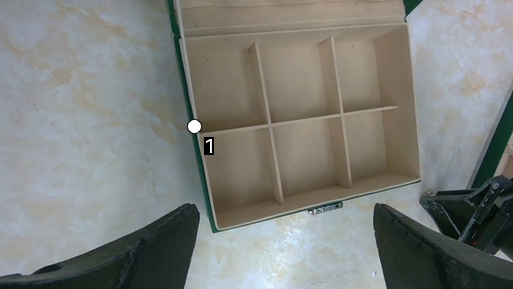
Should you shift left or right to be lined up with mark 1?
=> left
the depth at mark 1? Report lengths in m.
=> 0.257
